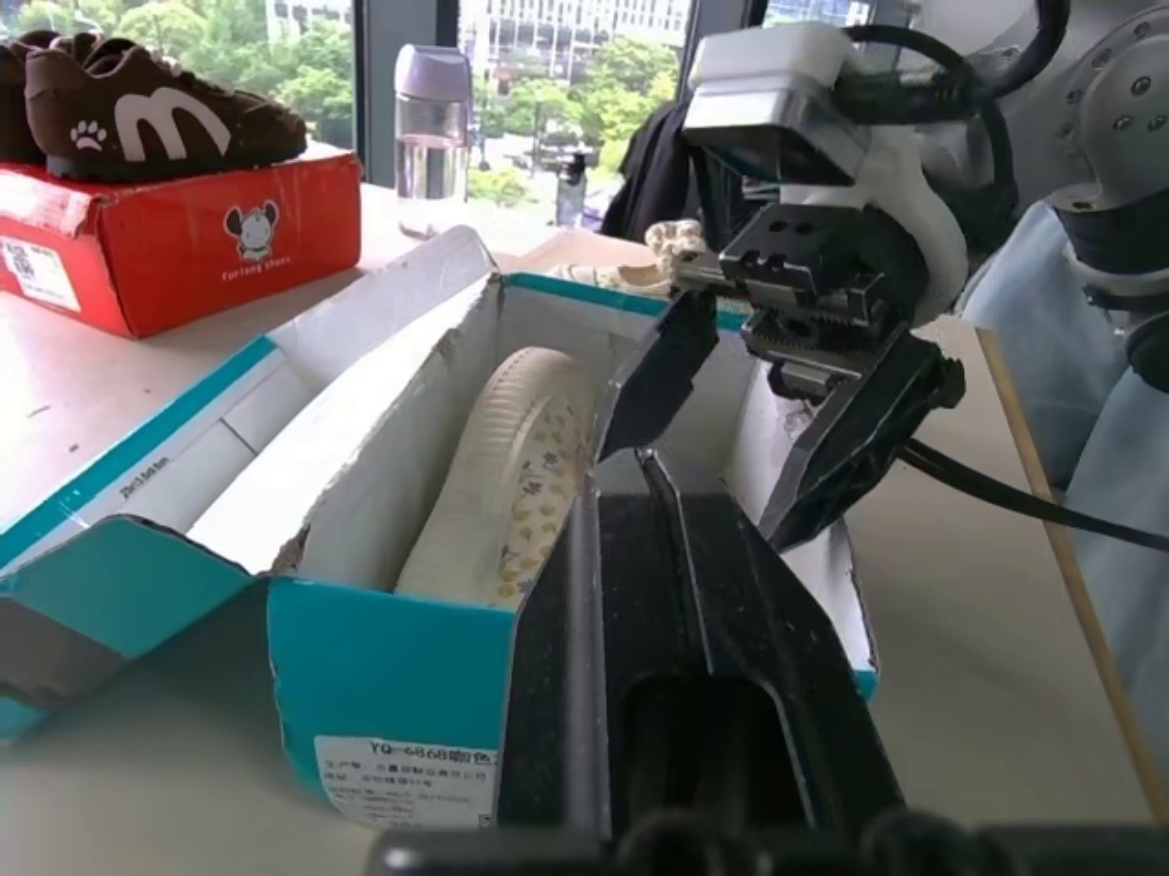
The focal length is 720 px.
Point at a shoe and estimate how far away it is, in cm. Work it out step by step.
Position in the image: (119, 114)
Edge pixels: (163, 58), (169, 178)
Size in pixels = √((169 - 163)² + (178 - 58)²) = 120 px
Physical size ≈ 6.3 cm
Depth = focal length × physical size / size in pixels = 720 × 6.3 / 120 = 37.8 cm
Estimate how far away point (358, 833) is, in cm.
19.2
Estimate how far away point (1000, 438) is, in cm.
45.7
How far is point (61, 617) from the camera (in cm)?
16.8
